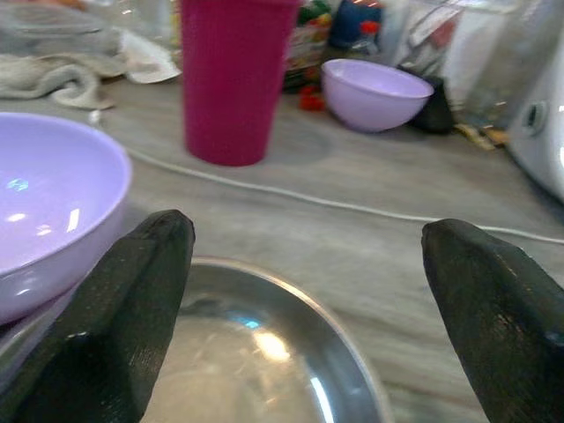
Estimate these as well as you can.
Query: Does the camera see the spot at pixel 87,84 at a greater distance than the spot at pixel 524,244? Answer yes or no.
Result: yes
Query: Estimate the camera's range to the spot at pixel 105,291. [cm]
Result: about 6.2 cm
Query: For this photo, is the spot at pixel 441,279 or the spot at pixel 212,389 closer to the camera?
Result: the spot at pixel 441,279
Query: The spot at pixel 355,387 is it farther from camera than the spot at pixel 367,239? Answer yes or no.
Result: no
